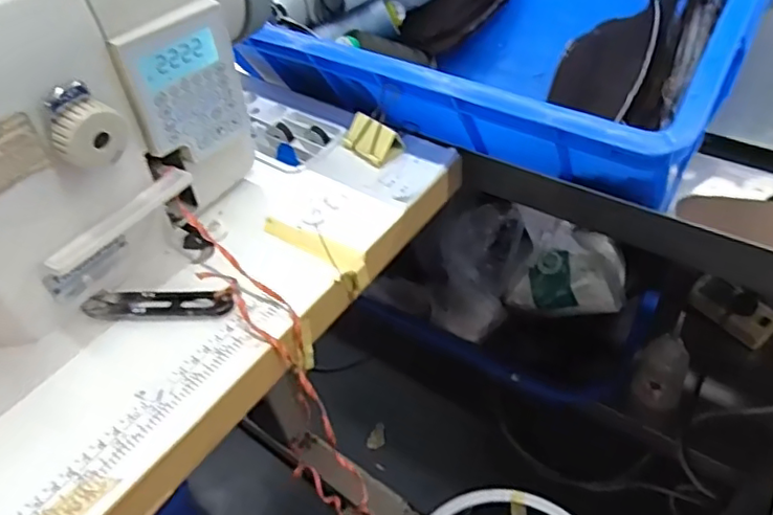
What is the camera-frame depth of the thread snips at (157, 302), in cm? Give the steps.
Edge pixels: (81, 305), (234, 303)
Real size across the view: about 10.7 cm
Size in pixels = sqrt((234 - 81)^2 + (305 - 303)^2) = 153 px
Focal length: about 610 px
Distance from the camera = focal length * real size / size in pixels = 610 * 10.7 / 153 = 42.7 cm
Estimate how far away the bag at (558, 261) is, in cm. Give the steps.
Edge pixels: (505, 295), (625, 295)
Real size across the view: about 15.7 cm
Size in pixels = 625 - 505 = 120 px
Distance from the camera = focal length * real size / size in pixels = 610 * 15.7 / 120 = 79.8 cm
